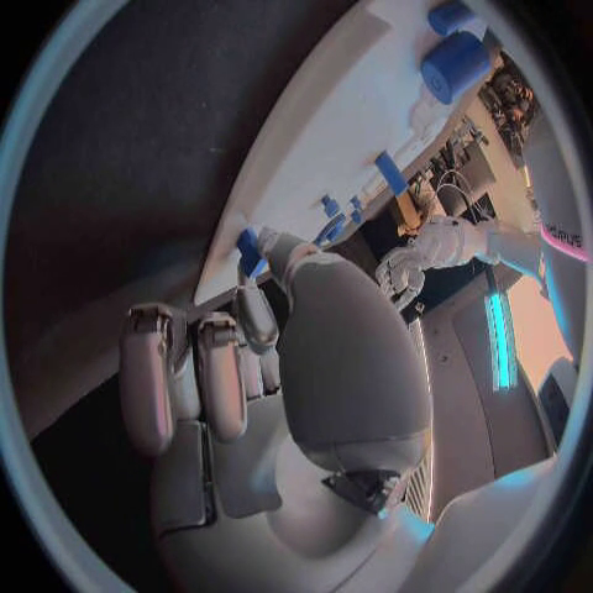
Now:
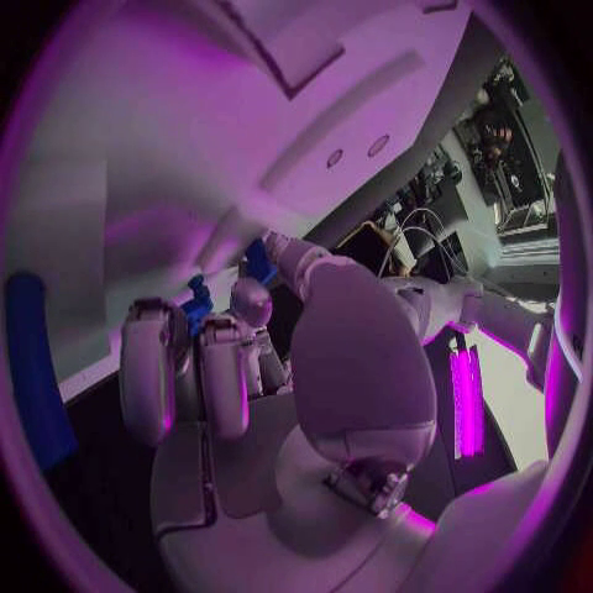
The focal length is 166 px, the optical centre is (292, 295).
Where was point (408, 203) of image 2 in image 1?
[439, 168]
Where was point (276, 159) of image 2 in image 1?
[401, 148]
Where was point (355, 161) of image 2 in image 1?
[418, 147]
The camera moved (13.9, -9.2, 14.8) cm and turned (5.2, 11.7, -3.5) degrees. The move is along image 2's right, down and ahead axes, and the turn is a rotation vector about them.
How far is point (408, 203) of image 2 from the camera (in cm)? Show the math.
Same point in image 1: (439, 168)
Lens distortion: too large to triangulate
Depth ≈ 56.0 cm
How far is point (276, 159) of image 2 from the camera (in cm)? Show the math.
Same point in image 1: (401, 148)
Lens distortion: too large to triangulate
Depth ≈ 7.5 cm
